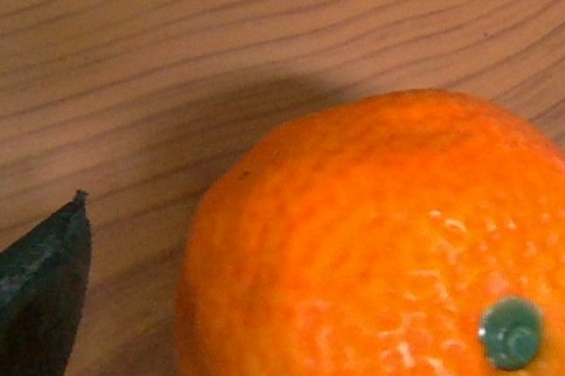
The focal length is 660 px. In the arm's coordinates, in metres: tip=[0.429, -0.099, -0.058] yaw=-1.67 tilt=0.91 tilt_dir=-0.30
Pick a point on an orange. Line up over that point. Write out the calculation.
Orange: at (409, 299)
Spot straight below the gripper: (361, 229)
Error right in the picture ≈ -0.003 m
Error up in the picture ≈ -0.012 m
Picture right, in the arm's axes = (cos(yaw), sin(yaw)) = (cos(-1.67), sin(-1.67)) = (-0.099, -0.995)
Picture up, in the arm's axes = (-sin(yaw), cos(yaw)) = (0.995, -0.099)
Move = error right * picture right + error up * picture up = -0.003 * (-0.099, -0.995) + (-0.012) * (0.995, -0.099) = (-0.012, 0.004) m
Goal = tip + move = (0.429, -0.099) + (-0.012, 0.004) = (0.417, -0.095) m
Length of the move = sqrt((-0.012)^2 + 0.004^2) = 0.013 m
Lined up already (within 0.02 m)? 0.013 < 0.02, so yes
